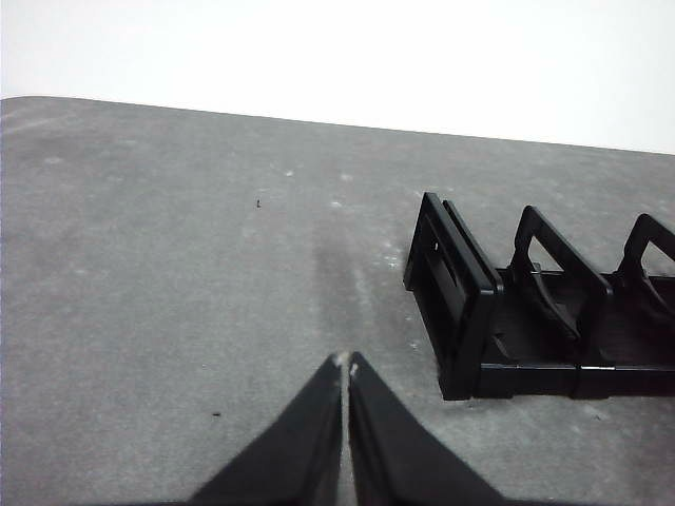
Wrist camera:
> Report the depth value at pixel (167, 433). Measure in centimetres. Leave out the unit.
24
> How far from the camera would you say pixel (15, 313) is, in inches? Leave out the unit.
12
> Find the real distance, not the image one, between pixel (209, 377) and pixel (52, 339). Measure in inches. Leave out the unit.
4
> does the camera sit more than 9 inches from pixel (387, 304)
Yep.
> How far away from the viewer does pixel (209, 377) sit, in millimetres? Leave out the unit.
273
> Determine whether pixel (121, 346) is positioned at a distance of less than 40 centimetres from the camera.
Yep.
